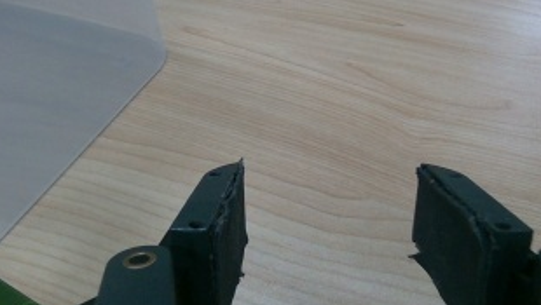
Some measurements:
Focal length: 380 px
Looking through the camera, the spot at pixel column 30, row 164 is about 17 centimeters away.
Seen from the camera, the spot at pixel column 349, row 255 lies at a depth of 16 centimeters.
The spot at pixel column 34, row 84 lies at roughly 17 centimeters from the camera.
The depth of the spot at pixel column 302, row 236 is 16 centimeters.
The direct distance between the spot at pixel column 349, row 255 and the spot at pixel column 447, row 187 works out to 8 centimeters.
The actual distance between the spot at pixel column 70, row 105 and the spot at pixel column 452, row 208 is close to 17 centimeters.
